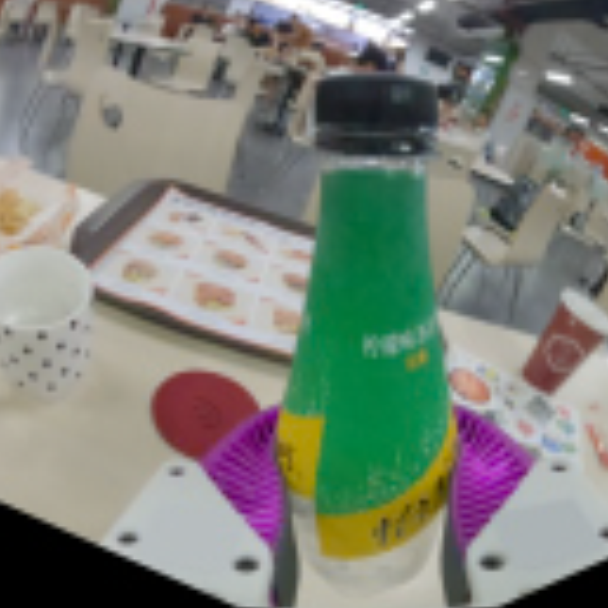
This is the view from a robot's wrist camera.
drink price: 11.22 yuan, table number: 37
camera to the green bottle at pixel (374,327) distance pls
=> 0.091 meters
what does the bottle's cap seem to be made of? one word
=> plastic
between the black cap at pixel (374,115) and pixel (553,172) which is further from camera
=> Pixel (553,172)
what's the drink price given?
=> 11.22 yuan
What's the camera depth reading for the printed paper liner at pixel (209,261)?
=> 0.472 meters
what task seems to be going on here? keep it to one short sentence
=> the gripper seems to be picking up or moving a drink bottle.
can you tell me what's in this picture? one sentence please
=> a gripper with purple ribbed fingers is holding a drink bottle over a table with a tray and cups, in what looks like a busy food court.
